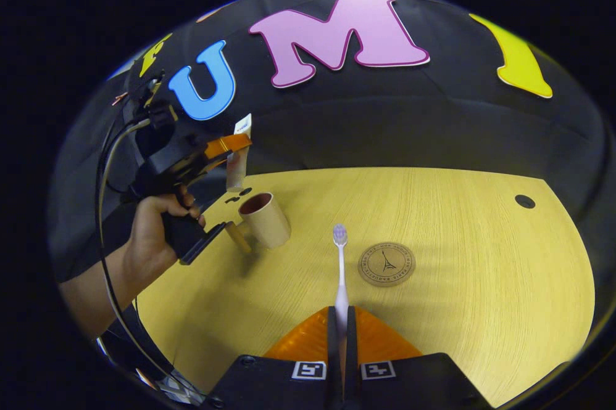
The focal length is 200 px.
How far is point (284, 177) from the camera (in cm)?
64.6
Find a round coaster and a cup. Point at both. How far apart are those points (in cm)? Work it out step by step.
Round coaster: at (386, 266), depth ≈ 28.1 cm
Cup: at (262, 216), depth ≈ 33.1 cm
Gap in the image plane ≈ 21.8 cm
Depth gap = 33.1 - 28.1 = 5.0 cm
Distance = √(gap in the image plane² + depth gap²) = √(21.8² + 5.0²) = 22.4 cm
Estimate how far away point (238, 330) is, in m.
0.244
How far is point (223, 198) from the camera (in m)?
0.660
